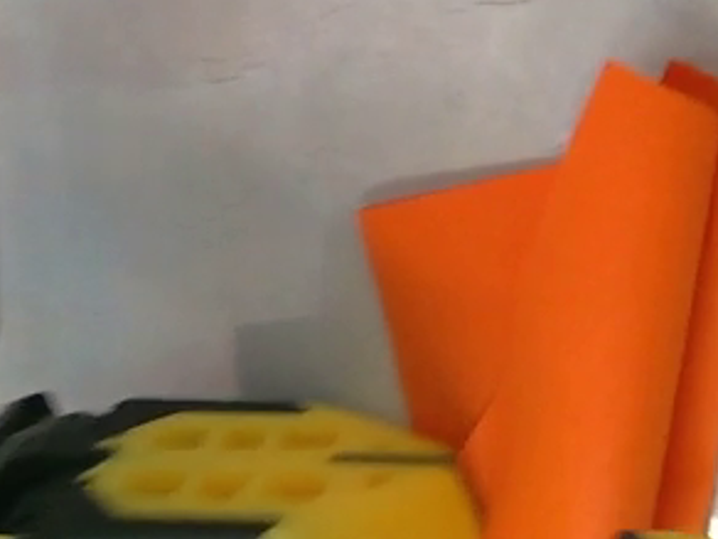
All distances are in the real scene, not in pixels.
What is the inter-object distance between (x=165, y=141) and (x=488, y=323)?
0.093 m

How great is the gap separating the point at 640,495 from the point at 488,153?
0.192 feet

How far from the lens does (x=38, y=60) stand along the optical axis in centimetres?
25.1

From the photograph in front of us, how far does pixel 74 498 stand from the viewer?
161 millimetres

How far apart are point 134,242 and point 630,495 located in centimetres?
14.0

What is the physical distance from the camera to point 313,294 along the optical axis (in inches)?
7.85

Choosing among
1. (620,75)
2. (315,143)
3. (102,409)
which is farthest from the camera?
(102,409)

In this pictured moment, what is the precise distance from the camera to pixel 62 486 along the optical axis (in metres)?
0.167

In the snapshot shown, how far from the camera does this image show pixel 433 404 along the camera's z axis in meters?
0.183

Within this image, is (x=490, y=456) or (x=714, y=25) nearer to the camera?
(x=714, y=25)

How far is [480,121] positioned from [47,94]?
0.139 meters

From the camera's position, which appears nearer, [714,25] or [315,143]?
[714,25]

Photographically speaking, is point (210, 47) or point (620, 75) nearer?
point (620, 75)

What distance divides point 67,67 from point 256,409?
108 mm

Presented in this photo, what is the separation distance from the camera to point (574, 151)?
140mm

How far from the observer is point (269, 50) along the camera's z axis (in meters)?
0.192

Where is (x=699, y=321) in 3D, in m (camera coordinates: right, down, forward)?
(0.049, 0.007, 0.143)

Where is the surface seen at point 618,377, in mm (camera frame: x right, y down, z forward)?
(37, 15, 141)

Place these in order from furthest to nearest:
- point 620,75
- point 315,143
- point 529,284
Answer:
point 315,143 → point 529,284 → point 620,75

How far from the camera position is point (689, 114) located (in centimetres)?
13.0

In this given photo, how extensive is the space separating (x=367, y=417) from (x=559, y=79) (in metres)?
0.080

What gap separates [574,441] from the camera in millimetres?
148

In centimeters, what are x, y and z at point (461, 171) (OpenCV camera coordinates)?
(1.7, -1.7, 16.7)
